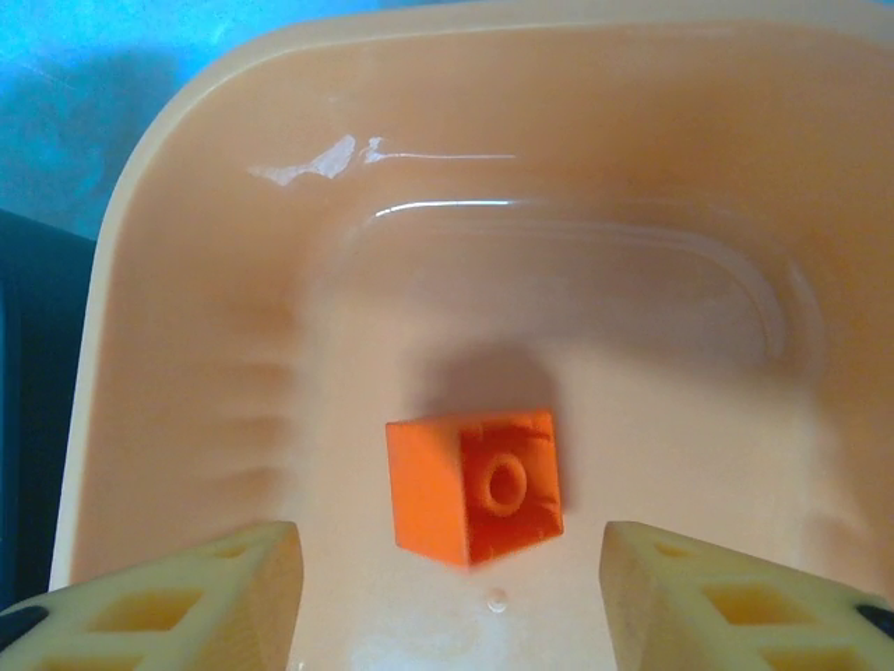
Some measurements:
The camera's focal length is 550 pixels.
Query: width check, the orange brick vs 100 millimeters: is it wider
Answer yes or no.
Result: No.
